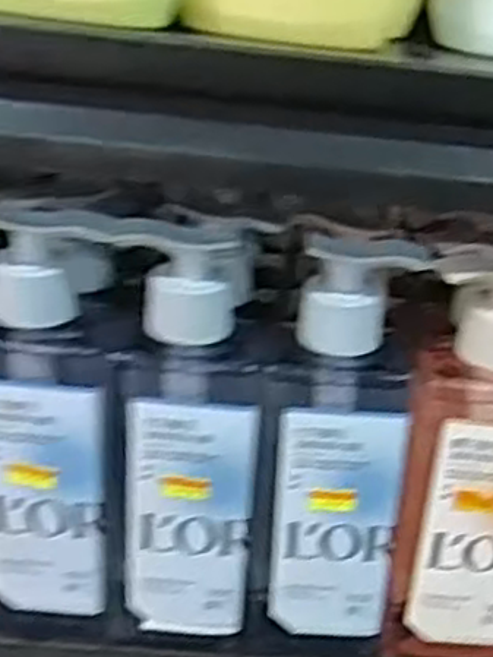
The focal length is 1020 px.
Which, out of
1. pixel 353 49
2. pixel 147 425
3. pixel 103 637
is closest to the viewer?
pixel 353 49

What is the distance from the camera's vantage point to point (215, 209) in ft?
1.750

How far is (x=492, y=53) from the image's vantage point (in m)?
0.427

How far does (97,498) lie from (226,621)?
0.094 meters

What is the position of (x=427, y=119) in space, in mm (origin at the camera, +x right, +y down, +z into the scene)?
(80, -92, 448)

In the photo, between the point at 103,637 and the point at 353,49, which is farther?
the point at 103,637

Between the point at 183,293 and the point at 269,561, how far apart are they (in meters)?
0.142

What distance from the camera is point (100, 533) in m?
0.503

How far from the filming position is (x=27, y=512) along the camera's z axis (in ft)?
1.641

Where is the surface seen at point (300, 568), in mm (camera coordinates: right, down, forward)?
(27, 119, 500)

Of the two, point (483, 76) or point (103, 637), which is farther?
point (103, 637)

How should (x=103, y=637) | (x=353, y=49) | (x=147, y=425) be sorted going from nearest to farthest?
(x=353, y=49), (x=147, y=425), (x=103, y=637)

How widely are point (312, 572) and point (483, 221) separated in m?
0.203

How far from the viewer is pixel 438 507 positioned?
0.474 meters

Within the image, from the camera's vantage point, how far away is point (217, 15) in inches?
16.09

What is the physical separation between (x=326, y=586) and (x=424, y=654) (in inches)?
2.68

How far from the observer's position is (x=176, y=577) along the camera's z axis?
50.4cm

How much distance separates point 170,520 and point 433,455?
12.8cm

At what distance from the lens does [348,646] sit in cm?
52.5

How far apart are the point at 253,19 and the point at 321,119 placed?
2.37 inches

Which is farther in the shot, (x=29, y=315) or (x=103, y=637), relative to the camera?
(x=103, y=637)

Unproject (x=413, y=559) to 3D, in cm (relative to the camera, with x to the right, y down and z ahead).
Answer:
(8.2, 11.4, 49.2)

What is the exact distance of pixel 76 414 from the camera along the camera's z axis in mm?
473
